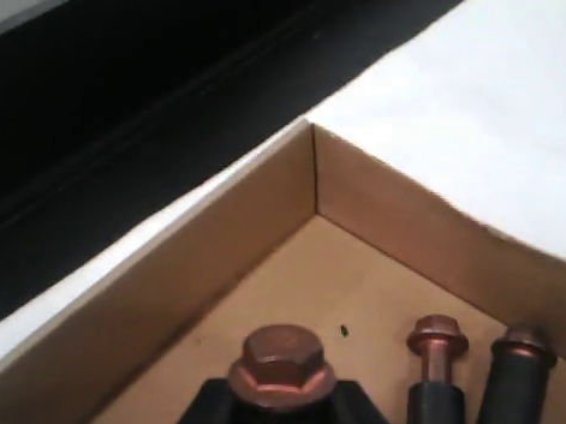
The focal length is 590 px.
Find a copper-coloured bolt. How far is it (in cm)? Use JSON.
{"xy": [438, 341], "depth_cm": 20.1}
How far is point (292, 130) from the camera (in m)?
0.211
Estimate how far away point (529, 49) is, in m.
0.317
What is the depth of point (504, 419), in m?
0.179
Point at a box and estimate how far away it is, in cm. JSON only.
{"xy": [320, 239], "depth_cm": 24.6}
